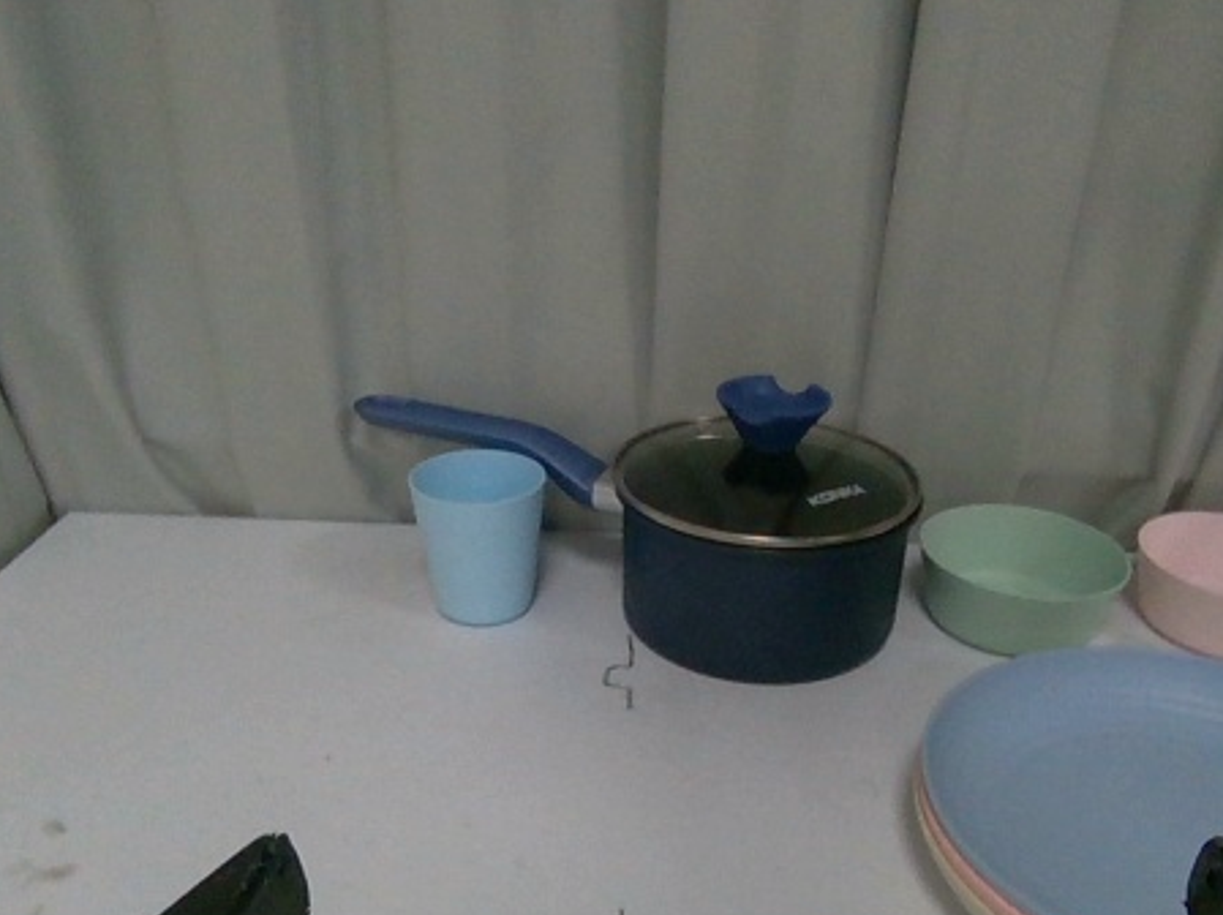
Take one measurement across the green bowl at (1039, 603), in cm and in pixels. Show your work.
True size ≈ 11.5 cm
Edge pixels: (922, 578), (1129, 578)
Size in pixels = 1129 - 922 = 207 px
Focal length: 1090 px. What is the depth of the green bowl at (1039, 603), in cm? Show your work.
Distance from the camera = focal length * true size / size in pixels = 1090 * 11.5 / 207 = 60.6 cm
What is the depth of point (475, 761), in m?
0.526
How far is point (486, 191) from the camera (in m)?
0.592
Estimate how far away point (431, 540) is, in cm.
61.1
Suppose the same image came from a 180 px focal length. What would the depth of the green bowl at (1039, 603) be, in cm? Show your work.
Distance from the camera = focal length * true size / size in pixels = 180 * 11.5 / 207 = 10.0 cm
